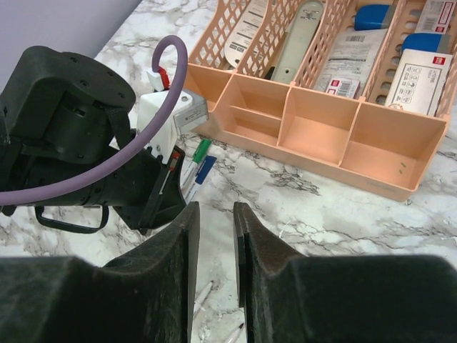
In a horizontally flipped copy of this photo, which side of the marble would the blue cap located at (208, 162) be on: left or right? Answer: right
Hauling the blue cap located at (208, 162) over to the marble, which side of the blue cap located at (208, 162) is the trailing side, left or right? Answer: left
